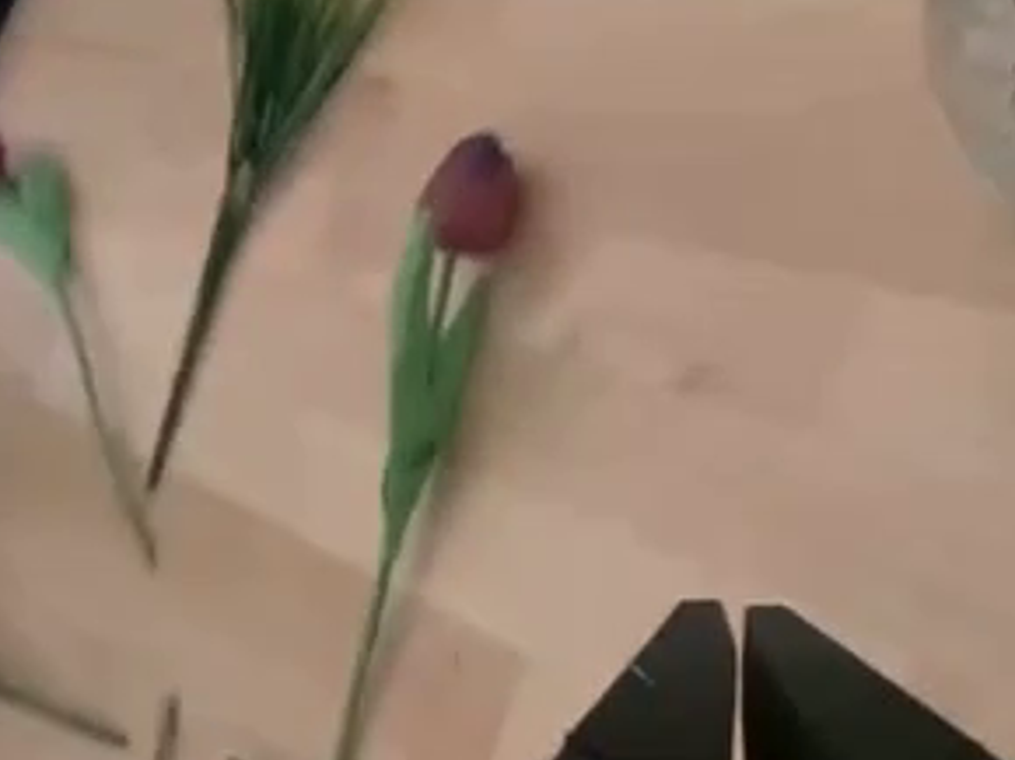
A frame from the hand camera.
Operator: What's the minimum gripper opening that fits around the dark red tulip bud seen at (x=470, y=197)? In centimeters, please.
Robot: Around 3.3 centimeters, I'd say.
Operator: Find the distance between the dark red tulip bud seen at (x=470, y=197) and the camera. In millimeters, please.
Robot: About 386 millimeters from the camera.
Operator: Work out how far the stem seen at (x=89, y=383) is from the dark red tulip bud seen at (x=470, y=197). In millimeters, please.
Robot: About 247 millimeters.
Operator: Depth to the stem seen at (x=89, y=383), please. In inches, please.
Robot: Depth: 20.6 inches.
